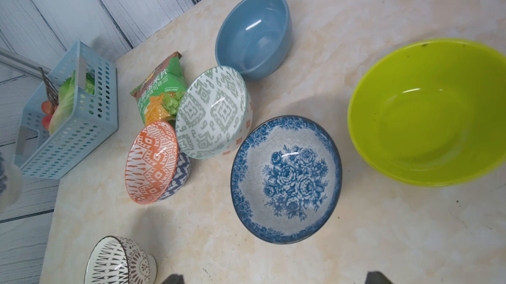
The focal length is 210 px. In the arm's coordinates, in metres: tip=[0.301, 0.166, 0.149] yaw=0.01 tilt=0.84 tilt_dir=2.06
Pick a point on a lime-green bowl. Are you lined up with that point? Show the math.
Lime-green bowl: pixel (438, 112)
Where the gripper would land if lowered straight down: (333, 243)
Gap right in the picture ~ 0.101 m
Gap up in the picture ~ 0.111 m
Picture right, in the arm's axes = (cos(yaw), sin(yaw)) = (cos(0.01), sin(0.01)) = (1.000, 0.010)
Picture up, in the arm's axes = (-sin(yaw), cos(yaw)) = (-0.010, 1.000)
Move = gap right * picture right + gap up * picture up = 0.101 * (1.000, 0.010) + 0.111 * (-0.010, 1.000) = (0.100, 0.112) m
Target = tip + move = (0.301, 0.166) + (0.100, 0.112) = (0.401, 0.278) m
Length of the move = sqrt(0.100**2 + 0.112**2) = 0.150 m
Lined up (within 0.02 m)? 0.150 >= 0.02, so no
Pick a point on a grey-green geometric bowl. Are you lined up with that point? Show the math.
Grey-green geometric bowl: pixel (211, 112)
Where the gripper would land if lowered straight down: (333, 243)
Gap right in the picture ~ -0.166 m
Gap up in the picture ~ 0.166 m
Picture right, in the arm's axes = (cos(yaw), sin(yaw)) = (cos(0.01), sin(0.01)) = (1.000, 0.010)
Picture up, in the arm's axes = (-sin(yaw), cos(yaw)) = (-0.010, 1.000)
Move = gap right * picture right + gap up * picture up = -0.166 * (1.000, 0.010) + 0.166 * (-0.010, 1.000) = (-0.168, 0.164) m
Target = tip + move = (0.301, 0.166) + (-0.168, 0.164) = (0.133, 0.330) m
Length of the move = sqrt((-0.168)**2 + 0.164**2) = 0.235 m
Lined up (within 0.02 m)? 0.235 >= 0.02, so no
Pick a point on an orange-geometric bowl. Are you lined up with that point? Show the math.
Orange-geometric bowl: pixel (152, 162)
Where the gripper would land if lowered straight down: (333, 243)
Gap right in the picture ~ -0.282 m
Gap up in the picture ~ 0.102 m
Picture right, in the arm's axes = (cos(yaw), sin(yaw)) = (cos(0.01), sin(0.01)) = (1.000, 0.010)
Picture up, in the arm's axes = (-sin(yaw), cos(yaw)) = (-0.010, 1.000)
Move = gap right * picture right + gap up * picture up = -0.282 * (1.000, 0.010) + 0.102 * (-0.010, 1.000) = (-0.283, 0.099) m
Target = tip + move = (0.301, 0.166) + (-0.283, 0.099) = (0.018, 0.265) m
Length of the move = sqrt((-0.283)**2 + 0.099**2) = 0.300 m
Lined up (within 0.02 m)? 0.300 >= 0.02, so no
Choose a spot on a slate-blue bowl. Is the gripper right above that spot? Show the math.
Slate-blue bowl: pixel (253, 32)
Where the gripper would land if lowered straight down: (333, 243)
Gap right in the picture ~ -0.096 m
Gap up in the picture ~ 0.273 m
Picture right, in the arm's axes = (cos(yaw), sin(yaw)) = (cos(0.01), sin(0.01)) = (1.000, 0.010)
Picture up, in the arm's axes = (-sin(yaw), cos(yaw)) = (-0.010, 1.000)
Move = gap right * picture right + gap up * picture up = -0.096 * (1.000, 0.010) + 0.273 * (-0.010, 1.000) = (-0.099, 0.272) m
Target = tip + move = (0.301, 0.166) + (-0.099, 0.272) = (0.202, 0.438) m
Length of the move = sqrt((-0.099)**2 + 0.272**2) = 0.289 m
Lined up (within 0.02 m)? 0.289 >= 0.02, so no
